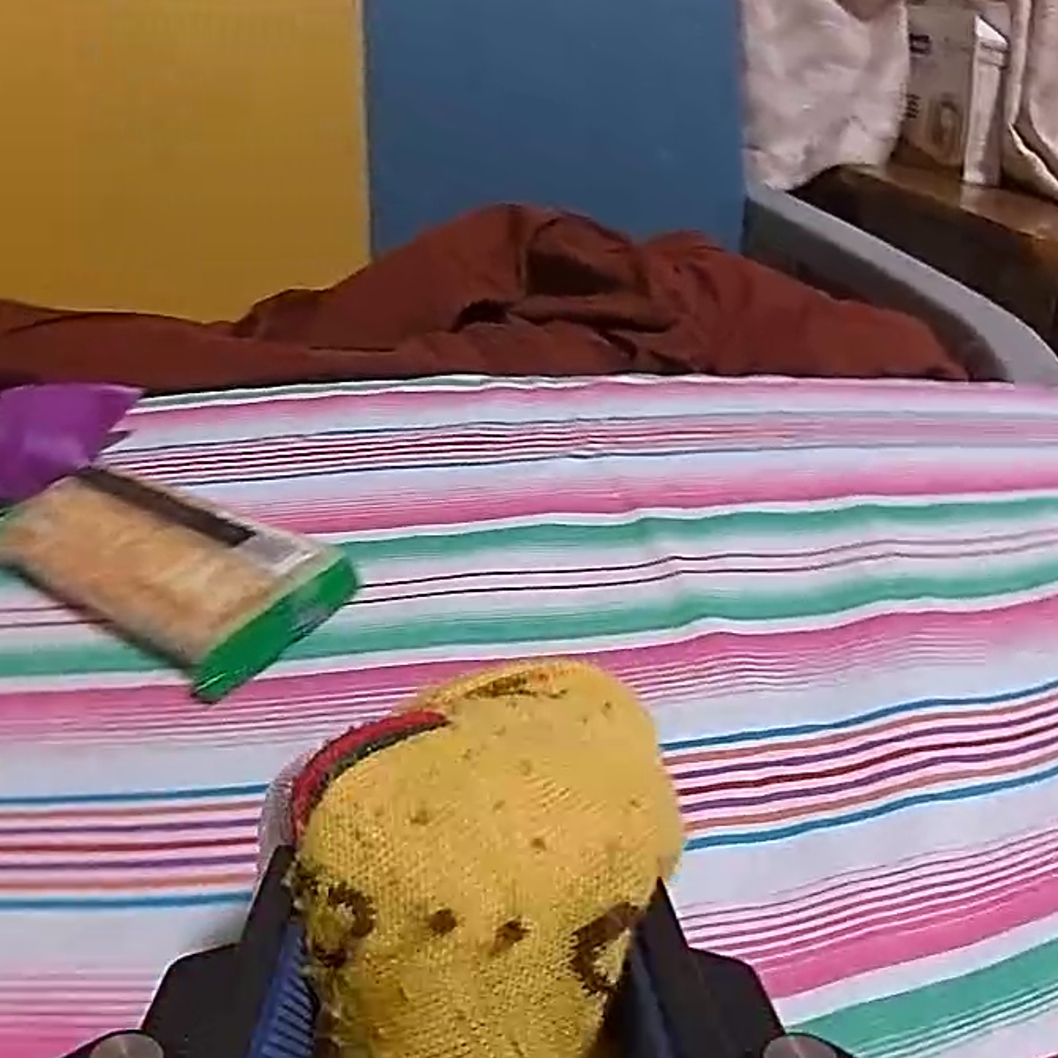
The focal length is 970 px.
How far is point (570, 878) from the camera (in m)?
0.10
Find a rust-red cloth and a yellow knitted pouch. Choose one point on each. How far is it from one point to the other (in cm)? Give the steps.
Rust-red cloth: at (493, 292), depth ≈ 53.6 cm
Yellow knitted pouch: at (483, 840), depth ≈ 10.2 cm
Difference in the image plane ≈ 21.0 cm
Depth difference = 53.6 - 10.2 = 43.4 cm
Distance = sqrt(difference in the image plane^2 + depth difference^2) = sqrt(21.0^2 + 43.4^2) = 48.2 cm
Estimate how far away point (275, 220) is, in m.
0.83
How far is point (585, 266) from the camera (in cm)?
56.9
